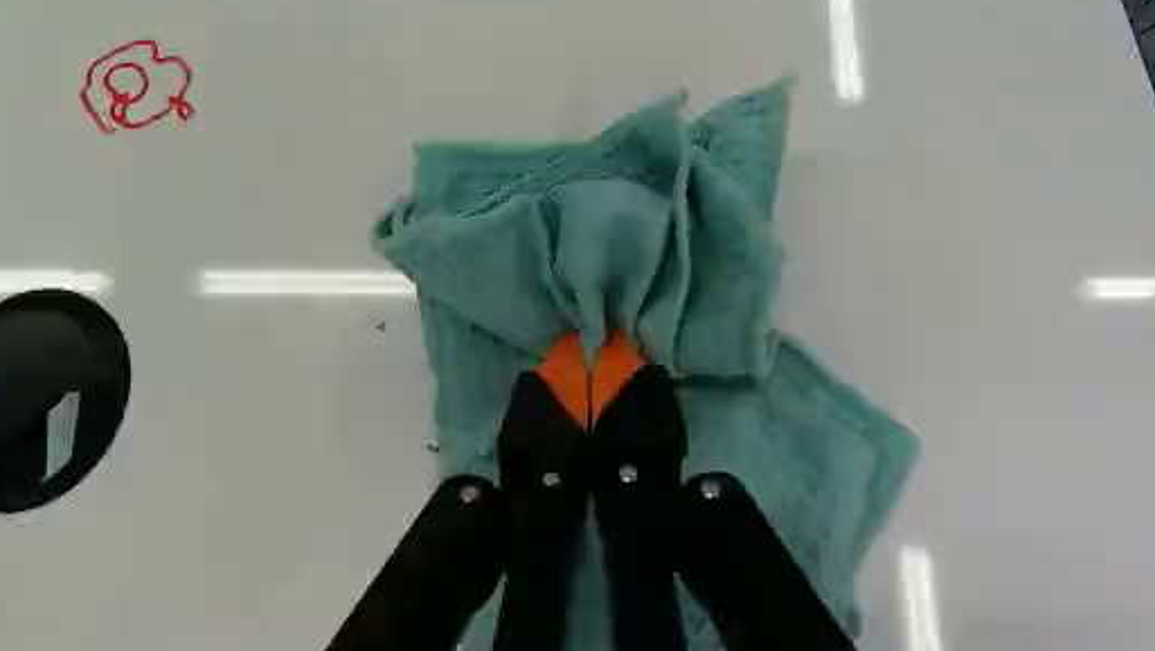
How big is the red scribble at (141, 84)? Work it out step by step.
Real span ~ 5.6 cm
Endpoints: (79, 93), (192, 77)
Span in the image = sqrt((192 - 79)**2 + (93 - 77)**2) = 114 px
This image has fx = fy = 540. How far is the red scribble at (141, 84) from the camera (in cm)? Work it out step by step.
Distance from the camera = focal length * real span / span in the image = 540 * 5.6 / 114 = 26.5 cm
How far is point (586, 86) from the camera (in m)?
0.248
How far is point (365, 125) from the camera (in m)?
0.245
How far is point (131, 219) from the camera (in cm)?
23.4
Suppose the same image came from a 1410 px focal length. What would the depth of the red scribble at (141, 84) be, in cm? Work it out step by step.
Distance from the camera = focal length * real span / span in the image = 1410 * 5.6 / 114 = 69.3 cm
